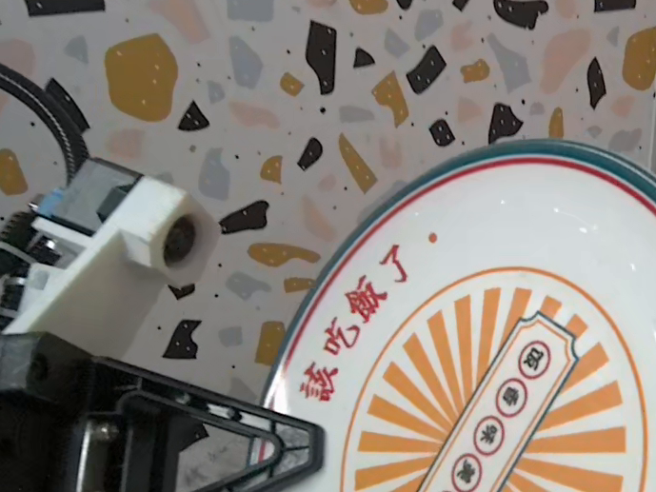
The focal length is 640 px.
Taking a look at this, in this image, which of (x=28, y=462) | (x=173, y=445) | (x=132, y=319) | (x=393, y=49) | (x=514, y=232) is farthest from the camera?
(x=393, y=49)

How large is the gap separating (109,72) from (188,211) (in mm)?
372

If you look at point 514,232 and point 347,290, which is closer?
point 514,232

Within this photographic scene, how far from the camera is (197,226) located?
0.303m

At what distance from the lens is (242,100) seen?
0.653 m

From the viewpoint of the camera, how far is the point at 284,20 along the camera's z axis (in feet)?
2.099

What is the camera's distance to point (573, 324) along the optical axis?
172mm

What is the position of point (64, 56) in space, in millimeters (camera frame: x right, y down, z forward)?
(-191, -135, 624)

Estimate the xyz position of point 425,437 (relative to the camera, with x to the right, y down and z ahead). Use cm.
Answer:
(3.1, 5.7, 20.2)

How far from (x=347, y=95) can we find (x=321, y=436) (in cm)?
47.5

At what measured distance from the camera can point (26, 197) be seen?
0.645m

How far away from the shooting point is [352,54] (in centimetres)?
65.6

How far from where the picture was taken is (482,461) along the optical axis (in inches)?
7.11

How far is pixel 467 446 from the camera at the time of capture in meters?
0.187

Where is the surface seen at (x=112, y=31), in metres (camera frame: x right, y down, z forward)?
(-0.157, -0.157, 0.625)

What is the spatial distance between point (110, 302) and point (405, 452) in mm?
135

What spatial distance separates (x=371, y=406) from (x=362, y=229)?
6.1cm

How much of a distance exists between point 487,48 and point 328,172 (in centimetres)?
20.2

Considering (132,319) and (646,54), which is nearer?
(132,319)

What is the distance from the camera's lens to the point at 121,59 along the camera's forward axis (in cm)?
63.0

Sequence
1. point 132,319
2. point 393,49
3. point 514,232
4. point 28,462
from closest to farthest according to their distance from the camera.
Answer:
point 514,232, point 28,462, point 132,319, point 393,49

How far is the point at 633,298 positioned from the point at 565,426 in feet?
0.126
